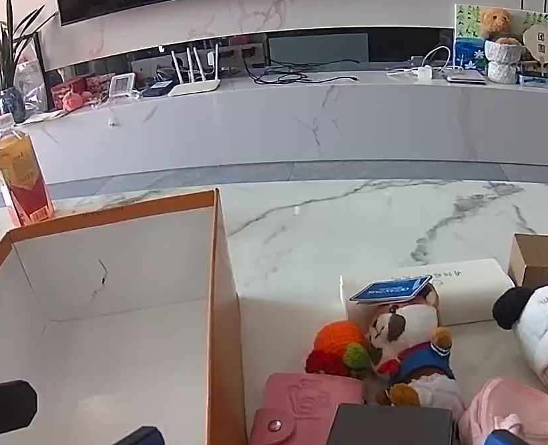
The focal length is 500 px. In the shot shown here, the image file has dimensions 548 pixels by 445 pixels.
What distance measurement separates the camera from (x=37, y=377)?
42.0cm

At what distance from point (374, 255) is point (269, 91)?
1.409 m

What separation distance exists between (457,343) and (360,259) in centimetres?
16.2

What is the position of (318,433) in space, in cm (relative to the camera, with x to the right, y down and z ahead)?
(2.8, 14.0, 31.2)

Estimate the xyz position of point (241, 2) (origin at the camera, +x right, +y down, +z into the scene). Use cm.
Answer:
(-15.0, -91.1, 192.2)

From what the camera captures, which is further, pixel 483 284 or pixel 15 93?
pixel 15 93

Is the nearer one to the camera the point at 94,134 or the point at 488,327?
the point at 488,327

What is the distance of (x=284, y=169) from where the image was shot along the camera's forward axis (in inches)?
74.90

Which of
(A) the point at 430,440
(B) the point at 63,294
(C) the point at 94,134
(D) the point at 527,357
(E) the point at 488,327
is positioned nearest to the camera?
(A) the point at 430,440

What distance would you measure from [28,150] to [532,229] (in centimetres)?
71.5

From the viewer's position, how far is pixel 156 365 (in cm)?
41.8

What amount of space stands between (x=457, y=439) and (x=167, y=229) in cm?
30.5

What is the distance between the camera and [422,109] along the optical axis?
1772mm

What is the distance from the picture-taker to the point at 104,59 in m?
2.144

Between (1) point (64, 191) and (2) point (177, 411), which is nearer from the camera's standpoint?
(2) point (177, 411)

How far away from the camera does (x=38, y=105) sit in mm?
2183

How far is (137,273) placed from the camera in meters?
0.474

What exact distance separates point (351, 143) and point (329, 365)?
1.590 m

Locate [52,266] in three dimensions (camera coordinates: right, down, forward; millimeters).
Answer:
(-226, 37, 474)

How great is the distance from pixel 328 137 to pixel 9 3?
1.551m

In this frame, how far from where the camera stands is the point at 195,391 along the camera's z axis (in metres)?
0.386

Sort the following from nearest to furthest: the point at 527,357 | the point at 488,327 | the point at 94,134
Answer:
1. the point at 527,357
2. the point at 488,327
3. the point at 94,134

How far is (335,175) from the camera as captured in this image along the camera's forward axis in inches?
70.92
